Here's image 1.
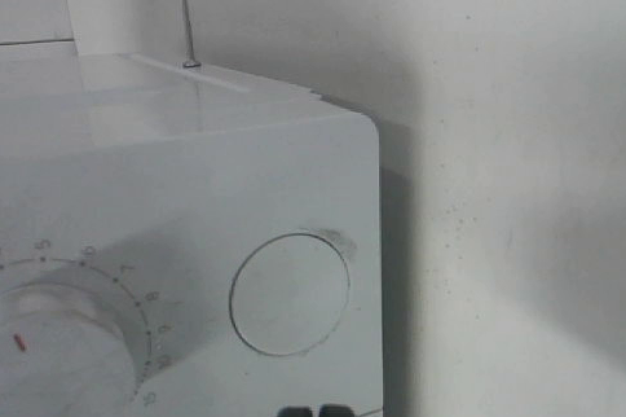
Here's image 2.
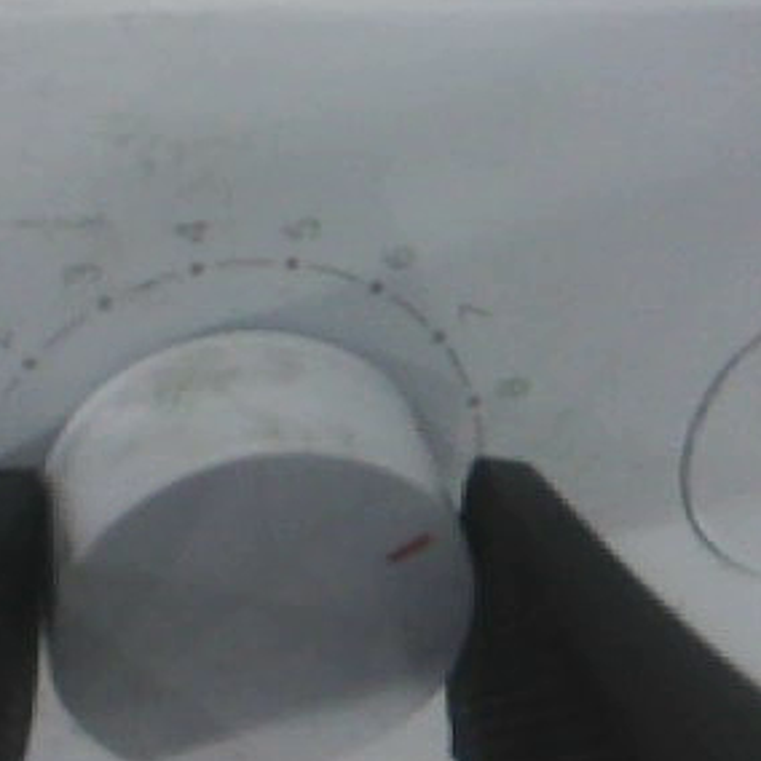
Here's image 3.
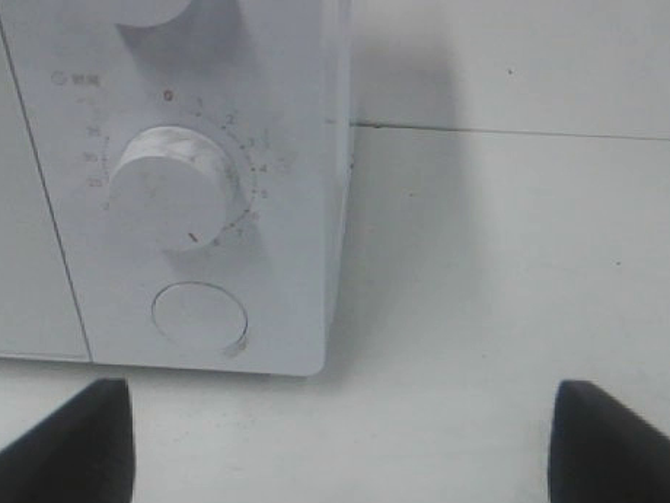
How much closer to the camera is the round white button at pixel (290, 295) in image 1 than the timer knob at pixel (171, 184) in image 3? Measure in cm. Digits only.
4.4
